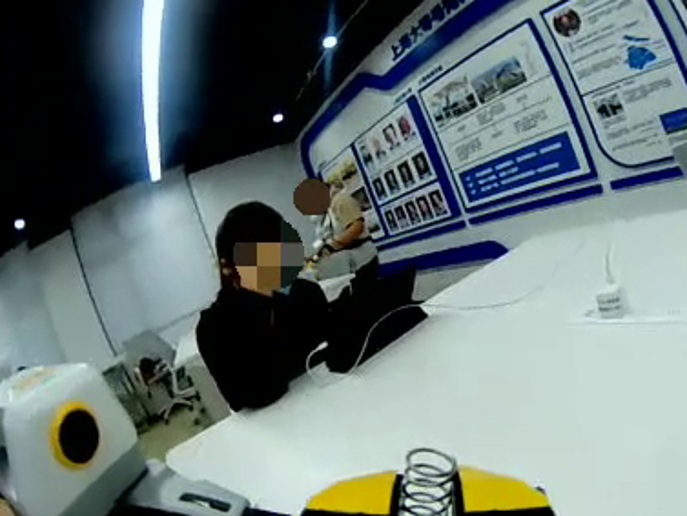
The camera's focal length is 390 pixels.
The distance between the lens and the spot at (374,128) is 353.9 cm.
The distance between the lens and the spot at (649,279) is 43.7 cm.
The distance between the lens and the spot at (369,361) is 66.2 cm.
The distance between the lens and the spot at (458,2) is 218.5 cm.
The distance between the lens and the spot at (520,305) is 59.6 cm.
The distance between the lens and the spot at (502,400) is 35.1 cm.
